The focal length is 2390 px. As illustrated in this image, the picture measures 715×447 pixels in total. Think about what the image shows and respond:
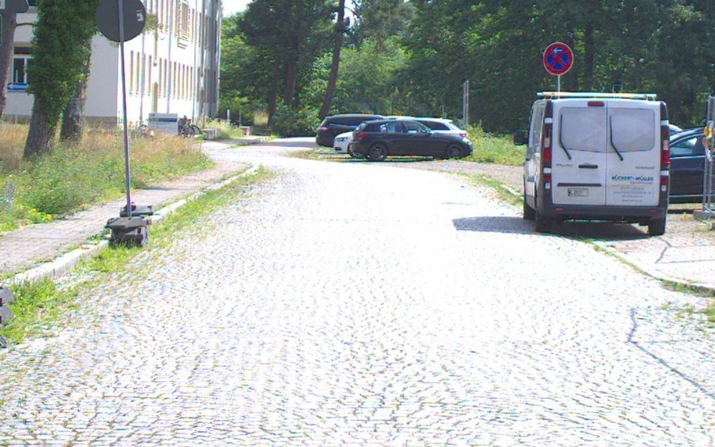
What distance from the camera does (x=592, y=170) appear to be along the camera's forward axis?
33.5 metres

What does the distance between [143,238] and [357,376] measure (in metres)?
13.9

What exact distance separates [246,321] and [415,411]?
5.58 metres

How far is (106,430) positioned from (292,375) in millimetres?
2666

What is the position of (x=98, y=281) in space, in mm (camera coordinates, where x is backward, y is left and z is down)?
(-21830, 2361, 526)

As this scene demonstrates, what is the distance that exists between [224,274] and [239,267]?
0.99 meters

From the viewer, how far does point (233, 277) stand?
22.6 metres

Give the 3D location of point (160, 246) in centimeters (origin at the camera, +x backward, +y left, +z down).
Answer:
(-2739, 226, 26)

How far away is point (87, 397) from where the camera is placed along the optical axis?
12.9 m

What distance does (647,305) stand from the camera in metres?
20.7

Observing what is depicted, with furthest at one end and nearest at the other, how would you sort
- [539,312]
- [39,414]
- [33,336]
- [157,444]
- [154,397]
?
[539,312] → [33,336] → [154,397] → [39,414] → [157,444]

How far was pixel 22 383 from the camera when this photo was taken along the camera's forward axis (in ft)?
44.6

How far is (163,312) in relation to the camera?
18.7 metres

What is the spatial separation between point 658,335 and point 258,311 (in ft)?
10.4

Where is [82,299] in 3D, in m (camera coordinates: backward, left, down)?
(-20.12, 2.31, 0.63)

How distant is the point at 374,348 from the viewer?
15.8 metres

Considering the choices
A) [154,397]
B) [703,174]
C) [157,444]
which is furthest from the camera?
[703,174]

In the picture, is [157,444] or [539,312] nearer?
[157,444]

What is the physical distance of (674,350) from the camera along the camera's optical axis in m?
16.7

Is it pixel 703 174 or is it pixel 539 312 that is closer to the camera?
pixel 539 312

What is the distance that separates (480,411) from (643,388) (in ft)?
5.86

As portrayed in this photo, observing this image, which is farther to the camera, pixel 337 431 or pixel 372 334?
pixel 372 334

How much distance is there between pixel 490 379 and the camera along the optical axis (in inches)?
554
